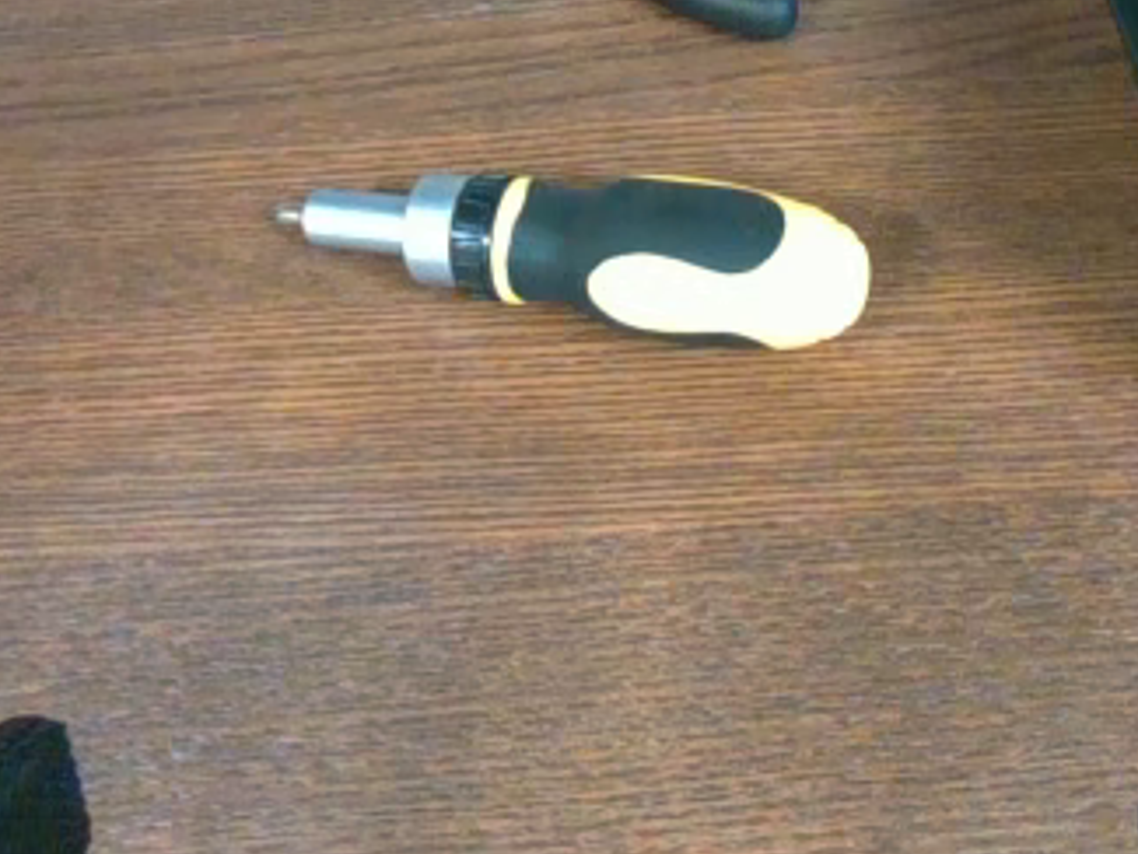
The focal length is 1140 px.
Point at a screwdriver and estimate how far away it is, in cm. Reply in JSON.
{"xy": [695, 260], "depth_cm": 19.7}
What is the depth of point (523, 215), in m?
0.209
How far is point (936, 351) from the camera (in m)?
0.219
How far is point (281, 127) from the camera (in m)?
0.255
